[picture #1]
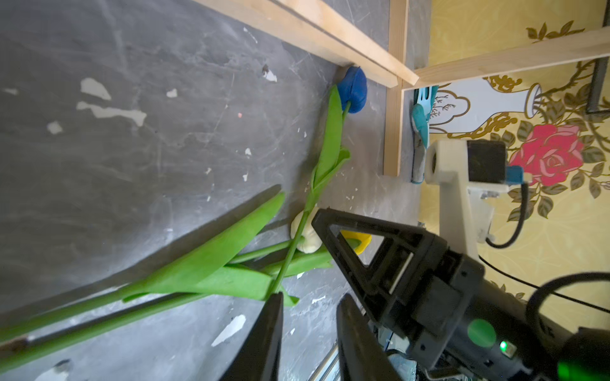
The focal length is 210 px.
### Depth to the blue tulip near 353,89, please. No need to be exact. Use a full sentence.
Looking through the camera, the blue tulip near 353,89 is about 21cm away.

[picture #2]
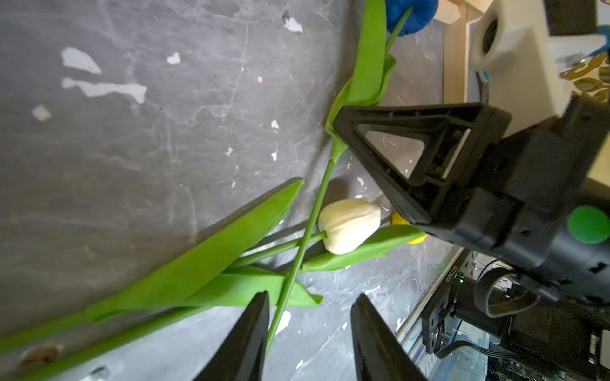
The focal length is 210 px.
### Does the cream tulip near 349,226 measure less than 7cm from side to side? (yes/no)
Yes

